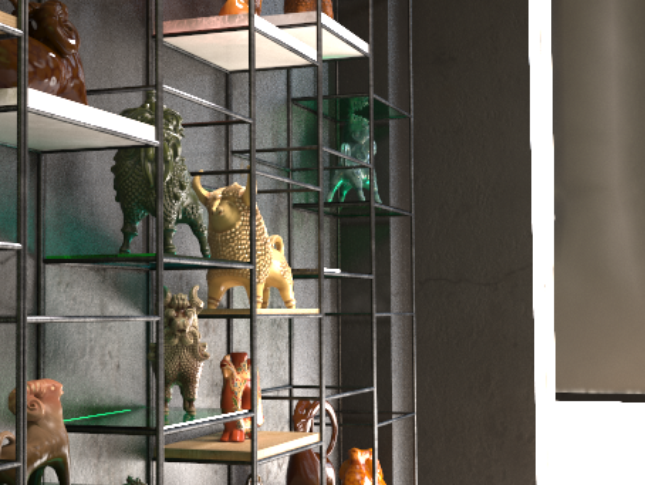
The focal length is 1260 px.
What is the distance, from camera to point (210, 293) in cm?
309

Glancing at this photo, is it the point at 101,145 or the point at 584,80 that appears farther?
the point at 584,80

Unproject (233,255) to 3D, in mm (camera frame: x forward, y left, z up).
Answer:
(3021, 215, -31)

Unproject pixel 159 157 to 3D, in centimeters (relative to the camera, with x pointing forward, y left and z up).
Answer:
(242, 32, 17)

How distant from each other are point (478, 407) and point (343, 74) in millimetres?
1278

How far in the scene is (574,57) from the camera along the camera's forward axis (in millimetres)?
4501

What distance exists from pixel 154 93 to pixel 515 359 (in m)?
2.26

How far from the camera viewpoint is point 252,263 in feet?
9.45

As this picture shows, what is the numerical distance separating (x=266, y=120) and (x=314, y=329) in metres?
0.77

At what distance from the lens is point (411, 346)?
4.60 meters

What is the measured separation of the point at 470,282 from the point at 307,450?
1.28 meters

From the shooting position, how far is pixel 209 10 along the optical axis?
3.37 metres

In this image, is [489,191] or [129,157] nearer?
[129,157]

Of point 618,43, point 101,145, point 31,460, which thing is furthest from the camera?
point 618,43

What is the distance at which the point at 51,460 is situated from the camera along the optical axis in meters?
2.18

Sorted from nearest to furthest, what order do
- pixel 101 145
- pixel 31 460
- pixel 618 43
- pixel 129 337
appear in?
pixel 31 460
pixel 101 145
pixel 129 337
pixel 618 43

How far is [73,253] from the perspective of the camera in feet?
8.63

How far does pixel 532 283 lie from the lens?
4.50 metres

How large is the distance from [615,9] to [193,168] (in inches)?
75.9

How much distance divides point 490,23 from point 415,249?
0.86 metres

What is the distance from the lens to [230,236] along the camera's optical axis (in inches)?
119

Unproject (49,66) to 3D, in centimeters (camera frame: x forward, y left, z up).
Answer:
(214, 47, 30)

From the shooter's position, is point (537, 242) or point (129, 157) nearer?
point (129, 157)
